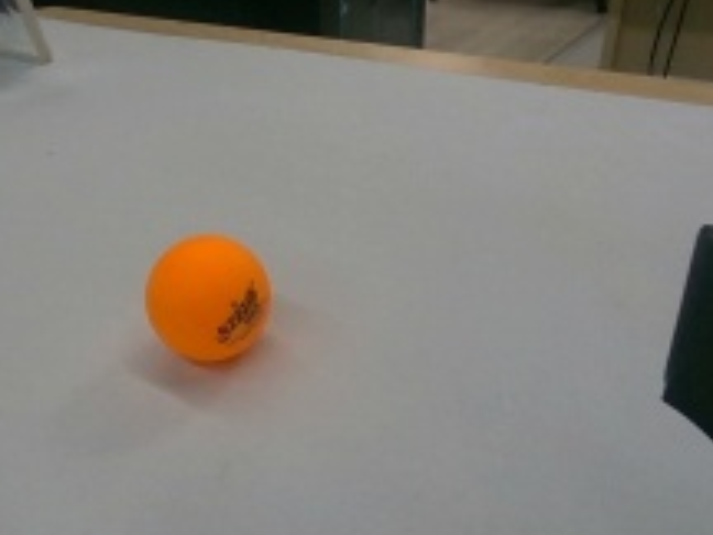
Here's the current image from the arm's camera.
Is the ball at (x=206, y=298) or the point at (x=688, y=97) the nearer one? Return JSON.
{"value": "ball at (x=206, y=298)"}
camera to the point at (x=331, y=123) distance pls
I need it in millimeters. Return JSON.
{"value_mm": 396}
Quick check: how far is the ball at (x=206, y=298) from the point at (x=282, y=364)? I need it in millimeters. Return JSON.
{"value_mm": 35}
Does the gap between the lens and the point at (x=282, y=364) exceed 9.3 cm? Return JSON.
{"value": true}
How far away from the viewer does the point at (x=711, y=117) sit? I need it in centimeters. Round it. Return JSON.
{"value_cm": 39}
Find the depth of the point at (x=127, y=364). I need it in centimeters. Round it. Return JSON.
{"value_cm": 23}
